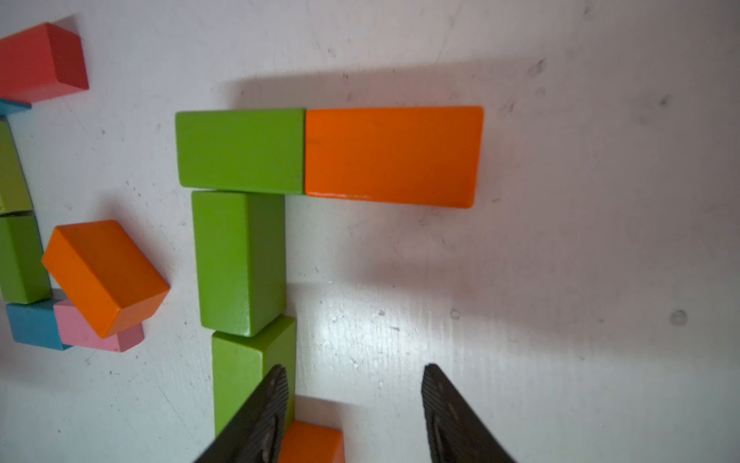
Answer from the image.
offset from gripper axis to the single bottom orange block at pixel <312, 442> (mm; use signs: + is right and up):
-25, -71
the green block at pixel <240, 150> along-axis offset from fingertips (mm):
44
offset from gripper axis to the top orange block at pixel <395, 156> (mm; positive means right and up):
12, 69
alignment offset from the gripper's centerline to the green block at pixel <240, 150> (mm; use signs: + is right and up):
-48, 68
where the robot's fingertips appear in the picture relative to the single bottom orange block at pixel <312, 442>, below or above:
above
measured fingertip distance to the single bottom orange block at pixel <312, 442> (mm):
76
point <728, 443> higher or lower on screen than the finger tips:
lower
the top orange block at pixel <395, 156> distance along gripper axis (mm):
29
